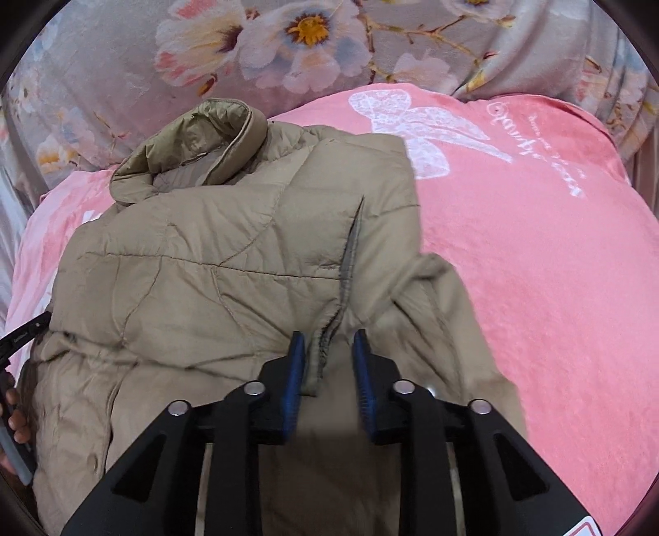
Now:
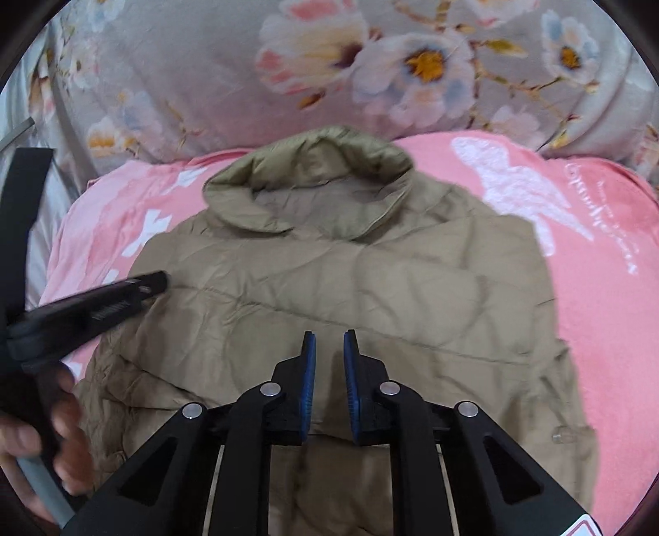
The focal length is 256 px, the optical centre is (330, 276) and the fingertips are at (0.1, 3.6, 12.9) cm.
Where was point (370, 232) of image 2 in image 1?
[217, 182]
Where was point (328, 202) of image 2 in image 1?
[201, 169]
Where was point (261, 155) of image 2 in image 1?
[152, 141]
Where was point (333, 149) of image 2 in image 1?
[206, 122]
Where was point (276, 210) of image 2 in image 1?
[166, 187]
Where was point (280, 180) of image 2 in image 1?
[169, 160]
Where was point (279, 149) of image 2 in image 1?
[164, 133]
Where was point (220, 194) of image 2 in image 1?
[121, 182]
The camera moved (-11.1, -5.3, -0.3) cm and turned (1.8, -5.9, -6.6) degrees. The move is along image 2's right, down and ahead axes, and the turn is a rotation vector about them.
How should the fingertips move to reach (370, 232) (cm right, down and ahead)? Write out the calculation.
In image 1: (217, 182)
Lens distortion: too large to triangulate
Depth ≈ 24.2 cm
Right of the camera = (x - centre x) * depth / focal length = (370 - 330) * 24.2 / 256 = 3.8 cm
Down from the camera = (y - centre y) * depth / focal length = (232 - 276) * 24.2 / 256 = -4.2 cm
From the fingertips = (right, down, depth) - fingertips = (3.8, -4.2, 24.2) - (0.1, 3.6, 12.9) = (3.7, -7.8, 11.3) cm
Between the fingers? no
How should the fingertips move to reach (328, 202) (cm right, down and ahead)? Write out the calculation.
In image 1: (201, 169)
Lens distortion: too large to triangulate
Depth ≈ 29.1 cm
Right of the camera ≈ -0.3 cm
Down from the camera ≈ -8.7 cm
From the fingertips = (right, down, depth) - fingertips = (-0.3, -8.7, 29.1) - (0.1, 3.6, 12.9) = (-0.4, -12.3, 16.2) cm
Between the fingers? no
